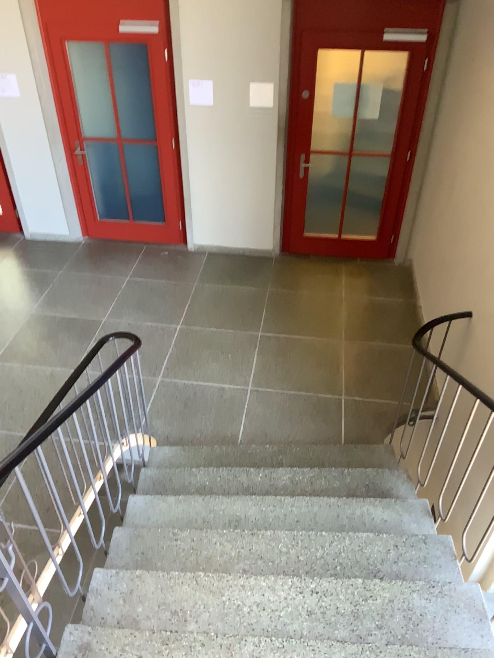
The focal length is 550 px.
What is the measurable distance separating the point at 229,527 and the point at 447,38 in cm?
405

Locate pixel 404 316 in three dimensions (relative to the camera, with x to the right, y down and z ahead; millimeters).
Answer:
(1403, -52, 4859)

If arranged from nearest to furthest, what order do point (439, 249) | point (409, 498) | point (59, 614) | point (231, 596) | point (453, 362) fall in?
point (59, 614) < point (231, 596) < point (409, 498) < point (453, 362) < point (439, 249)

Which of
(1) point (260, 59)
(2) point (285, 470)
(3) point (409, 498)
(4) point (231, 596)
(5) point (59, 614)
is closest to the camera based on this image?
(5) point (59, 614)

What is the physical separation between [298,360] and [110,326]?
1674mm

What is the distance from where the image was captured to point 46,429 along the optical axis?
274cm

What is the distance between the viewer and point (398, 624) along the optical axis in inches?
83.3

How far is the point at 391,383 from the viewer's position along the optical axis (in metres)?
4.25

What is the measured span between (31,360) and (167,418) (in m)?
1.32

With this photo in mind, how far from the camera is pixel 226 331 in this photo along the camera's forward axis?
189 inches

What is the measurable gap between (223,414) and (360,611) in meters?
2.02

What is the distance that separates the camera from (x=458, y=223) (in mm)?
4027

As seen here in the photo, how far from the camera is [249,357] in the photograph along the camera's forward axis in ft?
14.9

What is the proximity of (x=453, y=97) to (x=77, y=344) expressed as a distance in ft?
11.8

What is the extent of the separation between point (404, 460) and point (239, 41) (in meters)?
3.64

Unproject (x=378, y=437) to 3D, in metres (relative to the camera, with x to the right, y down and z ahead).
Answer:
(0.95, 0.83, 3.92)

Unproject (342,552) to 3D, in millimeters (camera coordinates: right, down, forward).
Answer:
(448, 1074, 2545)

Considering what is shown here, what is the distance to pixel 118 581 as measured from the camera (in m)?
2.32

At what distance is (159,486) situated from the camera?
3154 mm

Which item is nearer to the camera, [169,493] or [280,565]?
[280,565]

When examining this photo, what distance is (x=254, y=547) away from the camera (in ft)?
8.43

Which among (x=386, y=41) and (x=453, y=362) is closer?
(x=453, y=362)

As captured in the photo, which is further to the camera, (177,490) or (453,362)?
(453,362)
